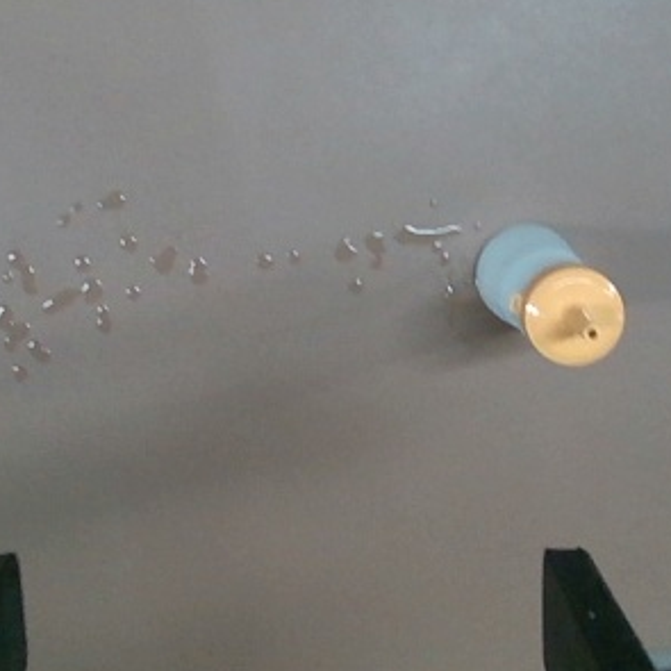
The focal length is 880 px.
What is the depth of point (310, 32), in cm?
61.3
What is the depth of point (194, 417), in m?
0.647
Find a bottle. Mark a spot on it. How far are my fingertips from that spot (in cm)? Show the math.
Where the fingertips would meet: at (286, 562), depth ~ 16.4 cm
Bottle: at (537, 285), depth ~ 47.2 cm
Forward = object depth - fingertip depth = 47.2 - 16.4 = 30.8 cm
Right of the fingertips ~ 11.5 cm
Down from the fingertips ~ -3.7 cm
Distance = sqrt(forward**2 + right**2 + down**2) = sqrt(30.8**2 + 11.5**2 + (-3.7)**2) = 33.1 cm
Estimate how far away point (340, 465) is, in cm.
64.7
